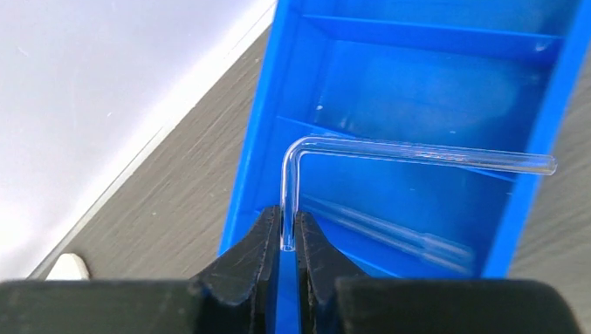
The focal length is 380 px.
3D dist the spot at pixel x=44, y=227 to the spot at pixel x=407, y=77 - 23.0 inches
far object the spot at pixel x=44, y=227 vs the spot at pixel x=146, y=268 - the spot at pixel x=44, y=227
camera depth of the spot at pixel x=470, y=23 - 11.3 inches
